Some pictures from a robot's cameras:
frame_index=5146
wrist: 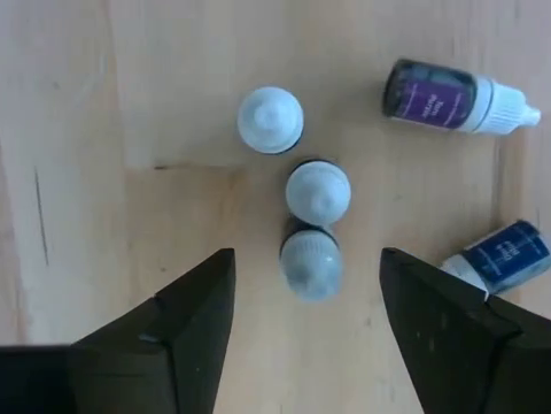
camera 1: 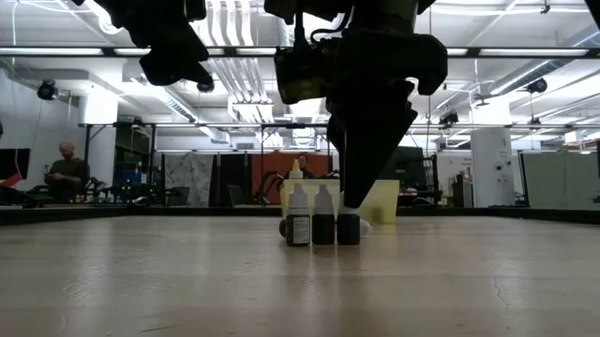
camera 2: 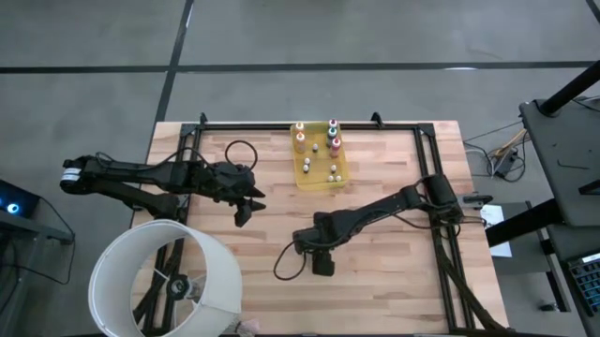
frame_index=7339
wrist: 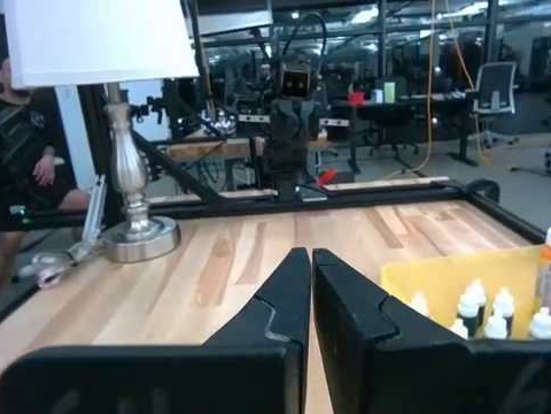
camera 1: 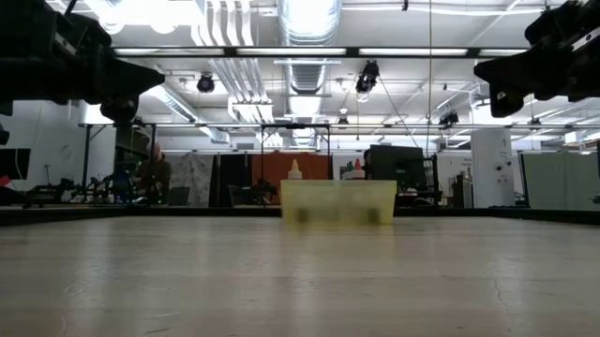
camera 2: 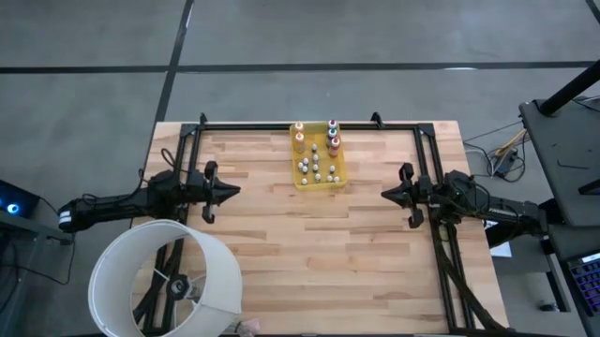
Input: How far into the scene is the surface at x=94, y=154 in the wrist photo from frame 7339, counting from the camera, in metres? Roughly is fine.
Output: ~0.72 metres
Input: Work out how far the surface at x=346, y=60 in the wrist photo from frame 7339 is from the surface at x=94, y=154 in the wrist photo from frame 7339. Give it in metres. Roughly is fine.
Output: ~4.23 metres
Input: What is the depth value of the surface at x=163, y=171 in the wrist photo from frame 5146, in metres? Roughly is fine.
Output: ~0.14 metres
